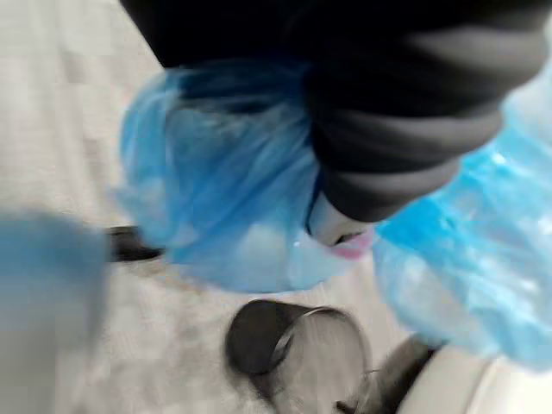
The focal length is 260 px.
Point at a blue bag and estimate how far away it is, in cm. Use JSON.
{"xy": [221, 167], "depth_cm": 9.5}
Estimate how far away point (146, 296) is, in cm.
54.5
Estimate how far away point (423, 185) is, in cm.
6.3
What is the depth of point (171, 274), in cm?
57.8
